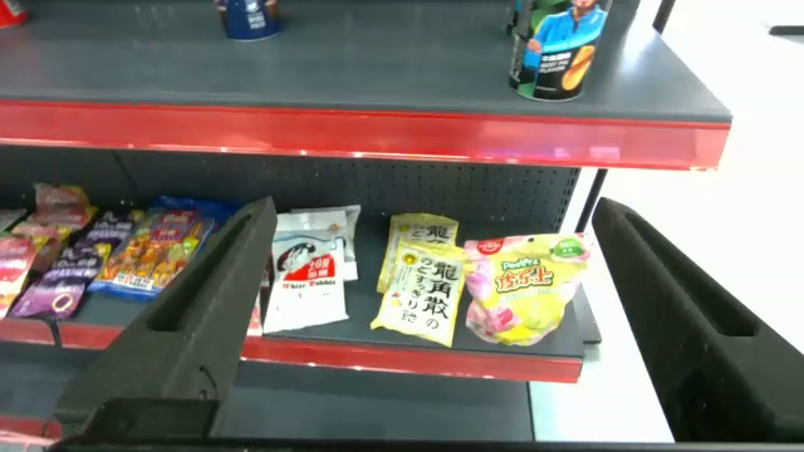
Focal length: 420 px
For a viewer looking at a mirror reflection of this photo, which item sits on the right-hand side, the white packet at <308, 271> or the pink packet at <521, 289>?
the white packet
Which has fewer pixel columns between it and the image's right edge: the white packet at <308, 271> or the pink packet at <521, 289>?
the pink packet
